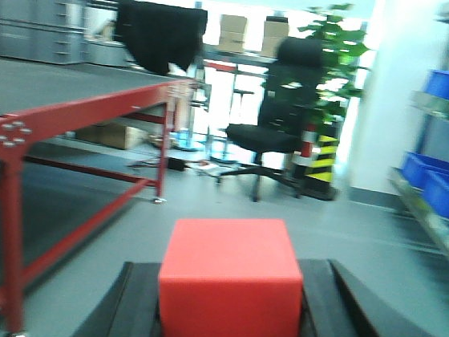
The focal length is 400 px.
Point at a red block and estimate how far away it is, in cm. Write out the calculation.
Position in the image: (231, 276)
Edges: (159, 302), (300, 302)
Span in pixels = 300 - 159 = 141 px
True span ≈ 3.1 cm
Depth = focal length × true span / span in pixels = 400 × 3.1 / 141 = 8.8 cm
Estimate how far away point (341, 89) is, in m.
3.46
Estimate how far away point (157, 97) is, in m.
2.26
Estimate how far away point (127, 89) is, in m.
1.92
